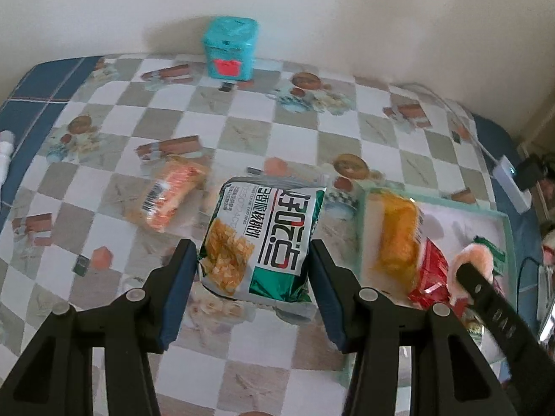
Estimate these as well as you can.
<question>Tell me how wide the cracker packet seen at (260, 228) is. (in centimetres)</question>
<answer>Somewhere near 4cm.</answer>
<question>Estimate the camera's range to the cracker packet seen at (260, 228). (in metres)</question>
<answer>I'd say 0.11m.</answer>
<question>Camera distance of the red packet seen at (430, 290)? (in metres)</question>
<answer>Around 0.20m.</answer>
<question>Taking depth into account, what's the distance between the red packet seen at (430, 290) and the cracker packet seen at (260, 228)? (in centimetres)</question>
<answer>That's roughly 23cm.</answer>
